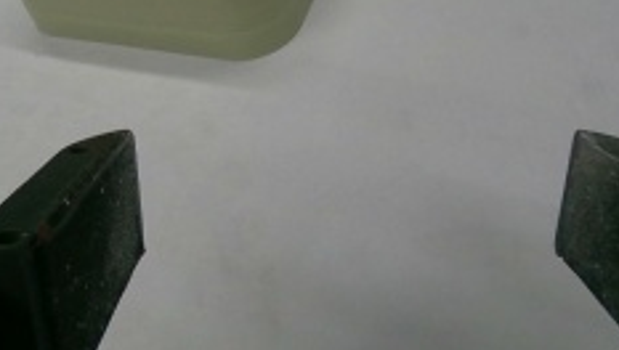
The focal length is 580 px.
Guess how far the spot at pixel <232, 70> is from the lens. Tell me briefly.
Seen from the camera, the spot at pixel <232, 70> lies at a depth of 20.6 centimeters.
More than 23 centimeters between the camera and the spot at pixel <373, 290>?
No.
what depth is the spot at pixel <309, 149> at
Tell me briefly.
The range from the camera to the spot at pixel <309, 149> is 18.2 centimeters.
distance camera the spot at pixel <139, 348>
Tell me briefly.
From the viewpoint of this photo, the spot at pixel <139, 348> is 15.6 centimeters away.
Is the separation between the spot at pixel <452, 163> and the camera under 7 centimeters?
No.
